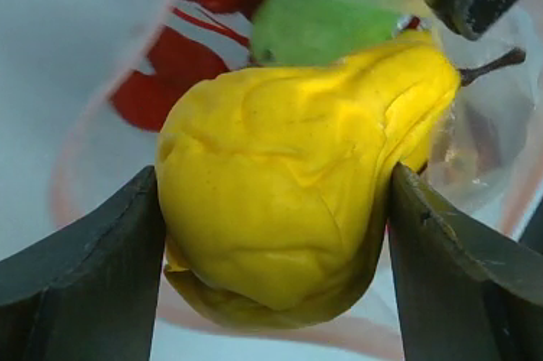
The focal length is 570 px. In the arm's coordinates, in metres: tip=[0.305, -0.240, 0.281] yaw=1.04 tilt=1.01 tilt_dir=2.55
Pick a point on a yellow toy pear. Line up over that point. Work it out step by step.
Yellow toy pear: at (289, 175)
Where the gripper would land: (279, 181)
Error right in the picture ≈ -0.001 m
Error up in the picture ≈ 0.001 m
Picture right, in the arm's axes = (cos(yaw), sin(yaw)) = (cos(1.04), sin(1.04)) = (0.506, 0.862)
Picture up, in the arm's axes = (-sin(yaw), cos(yaw)) = (-0.862, 0.506)
Move = error right × picture right + error up × picture up = -0.001 × (0.506, 0.862) + 0.001 × (-0.862, 0.506) = (-0.001, 0.000) m
Goal = tip + move = (0.305, -0.240) + (-0.001, 0.000) = (0.304, -0.240) m
Length of the move = √((-0.001)² + 0.000²) = 0.001 m
Lined up already (within 0.02 m)? 0.001 < 0.02, so yes
